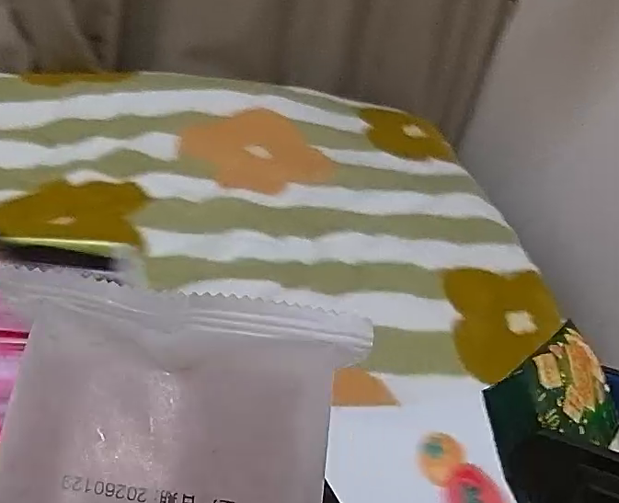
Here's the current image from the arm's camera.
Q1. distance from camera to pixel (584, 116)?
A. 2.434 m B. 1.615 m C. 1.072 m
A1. C

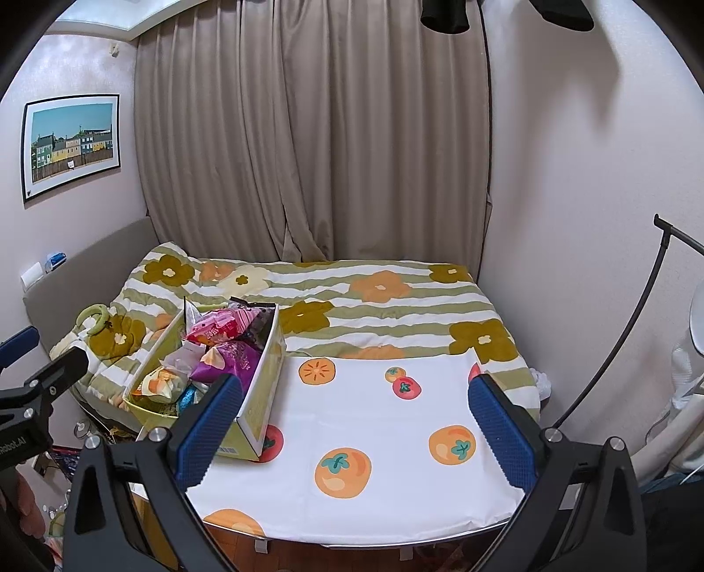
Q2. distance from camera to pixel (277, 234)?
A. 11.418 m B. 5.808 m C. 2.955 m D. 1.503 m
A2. D

